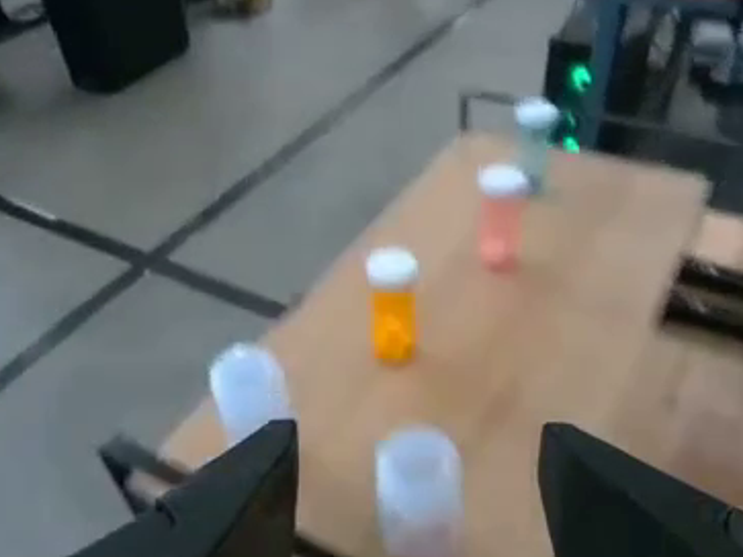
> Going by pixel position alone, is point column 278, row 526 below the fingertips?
yes
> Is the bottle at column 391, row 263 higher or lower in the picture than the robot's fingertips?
higher
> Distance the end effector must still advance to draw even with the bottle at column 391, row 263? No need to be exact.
0.23 m
